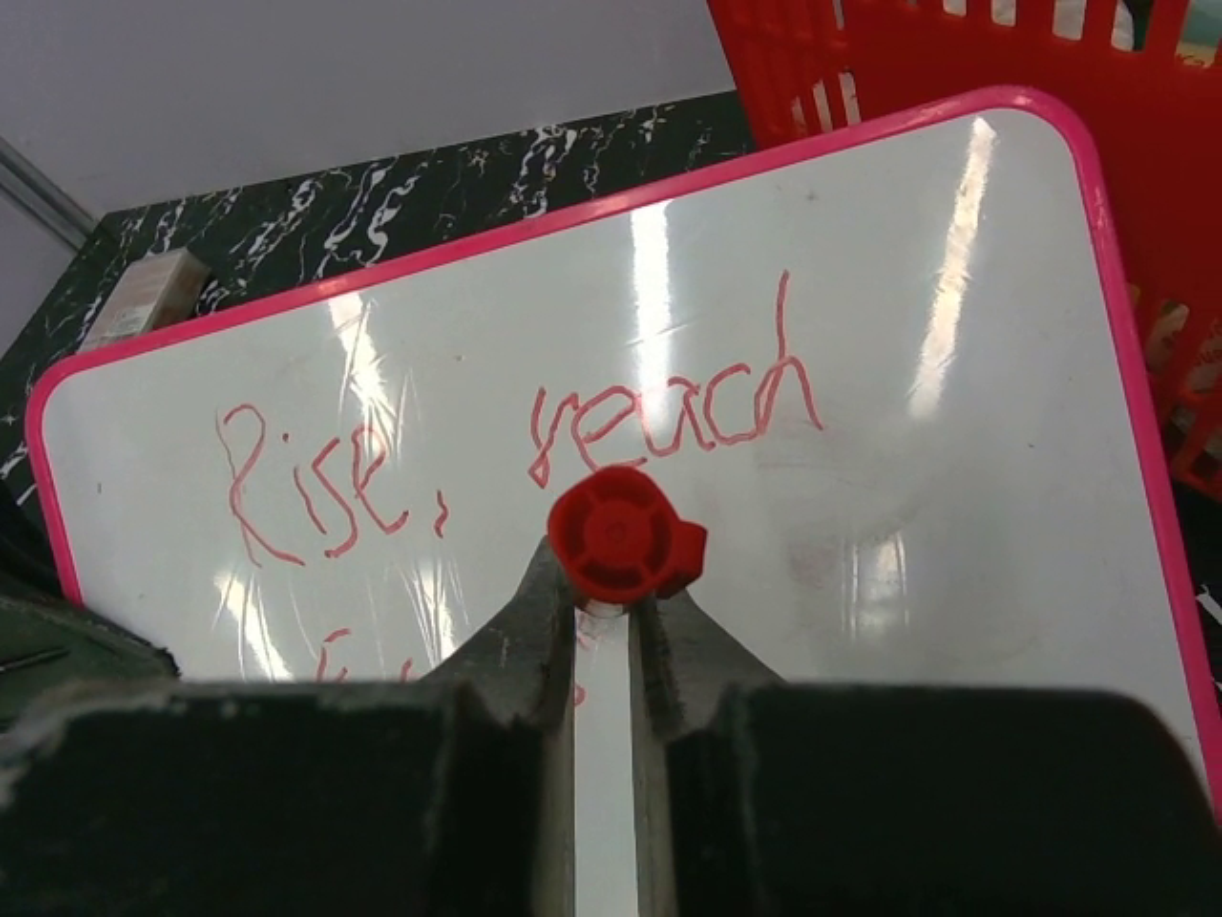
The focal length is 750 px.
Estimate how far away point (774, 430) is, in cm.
21.7
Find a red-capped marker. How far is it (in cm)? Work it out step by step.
Location: (625, 549)
Endpoints: (568, 491), (675, 591)
Size in the image = √((675 − 568)² + (591 − 491)²) = 146 px
True size ≈ 1.7 cm
Distance from the camera = focal length × true size ÷ size in the image = 750 × 1.7 ÷ 146 = 8.7 cm
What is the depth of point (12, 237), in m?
0.711
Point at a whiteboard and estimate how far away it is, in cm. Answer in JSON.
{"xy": [842, 335], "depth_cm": 21.2}
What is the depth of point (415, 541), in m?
0.239
